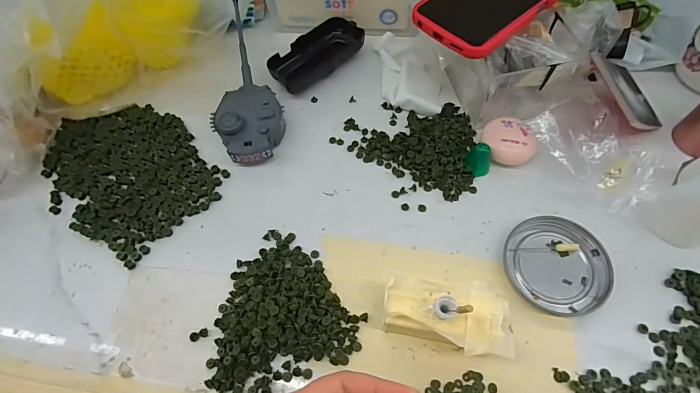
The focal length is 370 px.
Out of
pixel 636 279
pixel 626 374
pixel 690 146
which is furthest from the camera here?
pixel 690 146

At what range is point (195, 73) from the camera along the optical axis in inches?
17.22

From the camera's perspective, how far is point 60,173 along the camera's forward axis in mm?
368

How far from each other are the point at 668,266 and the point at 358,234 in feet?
0.813

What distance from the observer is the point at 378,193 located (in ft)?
1.126

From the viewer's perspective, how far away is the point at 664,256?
299mm

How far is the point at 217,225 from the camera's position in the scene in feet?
1.101

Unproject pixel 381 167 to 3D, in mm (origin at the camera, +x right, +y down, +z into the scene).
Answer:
(30, -28, 357)

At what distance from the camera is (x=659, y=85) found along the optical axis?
38.9cm

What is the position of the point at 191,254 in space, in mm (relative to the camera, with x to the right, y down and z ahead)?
(-137, 50, 324)

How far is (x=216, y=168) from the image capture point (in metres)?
0.361

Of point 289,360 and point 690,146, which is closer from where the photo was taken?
point 289,360

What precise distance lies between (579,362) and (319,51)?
381mm

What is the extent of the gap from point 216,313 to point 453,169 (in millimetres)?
237

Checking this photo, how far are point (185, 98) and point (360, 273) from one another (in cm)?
28.2

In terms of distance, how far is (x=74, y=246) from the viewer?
333mm

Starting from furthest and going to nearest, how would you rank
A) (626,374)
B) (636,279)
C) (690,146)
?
(690,146) > (636,279) > (626,374)

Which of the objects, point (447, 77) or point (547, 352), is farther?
point (447, 77)

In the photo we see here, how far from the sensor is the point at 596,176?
33.1 centimetres

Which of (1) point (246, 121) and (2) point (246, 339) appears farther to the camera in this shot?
(1) point (246, 121)

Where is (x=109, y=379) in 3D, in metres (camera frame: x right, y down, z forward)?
(-0.180, 0.137, 0.280)

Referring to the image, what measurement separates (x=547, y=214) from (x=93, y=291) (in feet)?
1.288

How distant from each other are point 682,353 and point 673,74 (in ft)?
0.936
